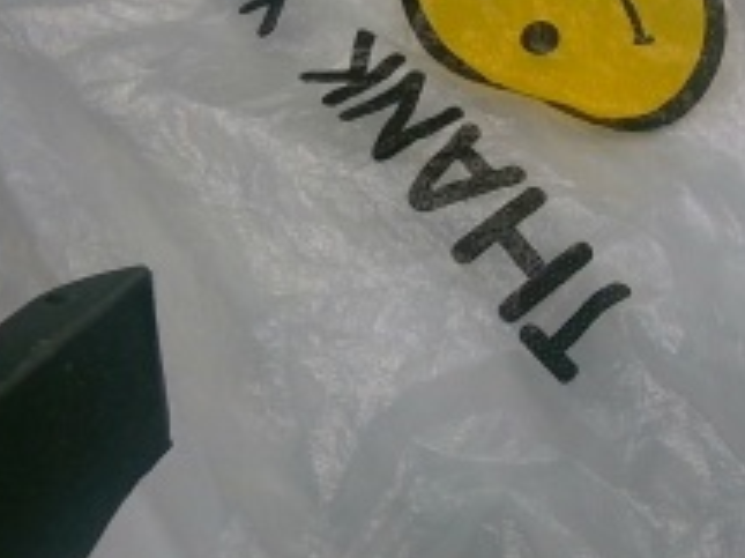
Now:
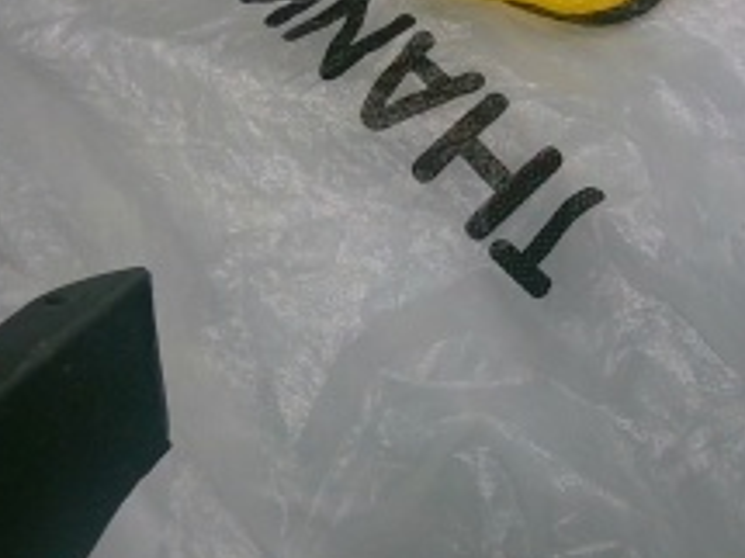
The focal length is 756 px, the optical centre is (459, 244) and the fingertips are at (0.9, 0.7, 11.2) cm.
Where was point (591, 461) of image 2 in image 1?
[610, 543]
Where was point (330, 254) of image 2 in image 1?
[369, 324]
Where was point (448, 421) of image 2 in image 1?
[476, 493]
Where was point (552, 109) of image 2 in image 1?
[586, 206]
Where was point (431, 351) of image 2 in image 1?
[462, 425]
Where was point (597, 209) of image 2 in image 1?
[624, 304]
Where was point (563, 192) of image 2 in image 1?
[591, 285]
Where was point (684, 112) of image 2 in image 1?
[705, 219]
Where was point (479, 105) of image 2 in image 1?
[519, 198]
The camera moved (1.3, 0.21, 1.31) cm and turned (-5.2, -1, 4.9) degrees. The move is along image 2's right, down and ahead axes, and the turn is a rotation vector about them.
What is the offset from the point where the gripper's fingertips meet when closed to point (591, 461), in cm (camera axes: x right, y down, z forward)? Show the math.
In image 1: (610, 543)
Lens distortion: small
With the camera's turn undone = (610, 543) rotated by (5.2, 1, -4.9) degrees = (640, 453)
Parallax in x = 640 - 591 = 49 px
Pixels from centre = 640 - 459 = 181 px
Depth = (focal length * move right - pixels from centre * move ahead) / parallax = (756 * 1.3 - 181 * 1.31) / 49 = (982.8 - 237.11) / 49 = 745.69 / 49 = 15.2 cm
Right of the camera = (x - centre x) * depth / focal length = (591 - 459) * 15.2 / 756 = 2.7 cm
Down from the camera = (y - centre y) * depth / focal length = (461 - 244) * 15.2 / 756 = 4.4 cm
From the fingertips = (right, down, depth) - fingertips = (2.7, 4.4, 15.2) - (0.9, 0.7, 11.2) = (1.8, 3.7, 4.0) cm
Between the fingers? no
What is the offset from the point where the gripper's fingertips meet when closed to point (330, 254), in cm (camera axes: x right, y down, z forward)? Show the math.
In image 1: (369, 324)
Lens distortion: small
With the camera's turn undone = (369, 324) rotated by (5.2, 1, -4.9) degrees = (387, 262)
Parallax in x = 387 - 330 = 57 px
Pixels from centre = 387 - 459 = -72 px
Depth = (focal length * move right - pixels from centre * move ahead) / parallax = (756 * 1.3 - (-72) * 1.31) / 57 = (982.8 - (-94.32)) / 57 = 1077.12 / 57 = 18.9 cm
Right of the camera = (x - centre x) * depth / focal length = (330 - 459) * 18.9 / 756 = -3.2 cm
Down from the camera = (y - centre y) * depth / focal length = (254 - 244) * 18.9 / 756 = 0.2 cm
From the fingertips = (right, down, depth) - fingertips = (-3.2, 0.2, 18.9) - (0.9, 0.7, 11.2) = (-4.1, -0.5, 7.7) cm
Between the fingers? no
